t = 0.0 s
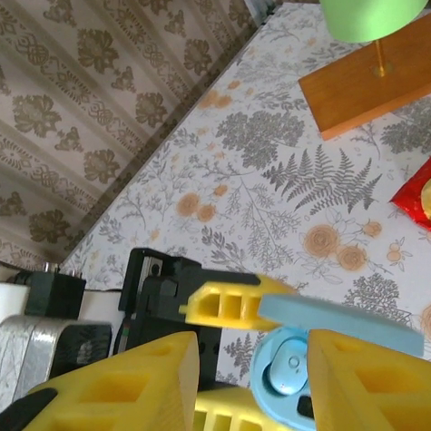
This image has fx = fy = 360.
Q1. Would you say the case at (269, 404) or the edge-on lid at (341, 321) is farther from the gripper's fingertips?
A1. The case

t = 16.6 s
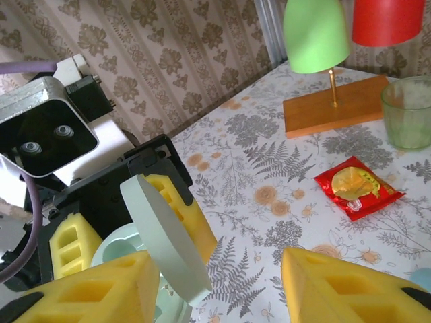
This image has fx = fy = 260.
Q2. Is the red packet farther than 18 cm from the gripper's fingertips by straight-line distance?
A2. Yep

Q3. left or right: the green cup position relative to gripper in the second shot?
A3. Right

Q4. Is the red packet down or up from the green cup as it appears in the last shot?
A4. Down

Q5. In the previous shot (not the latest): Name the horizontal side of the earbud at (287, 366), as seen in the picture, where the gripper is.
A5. Left

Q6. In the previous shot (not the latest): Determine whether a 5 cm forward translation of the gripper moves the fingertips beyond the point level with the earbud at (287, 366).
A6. Yep

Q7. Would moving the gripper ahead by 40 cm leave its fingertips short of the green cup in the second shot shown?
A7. Nope

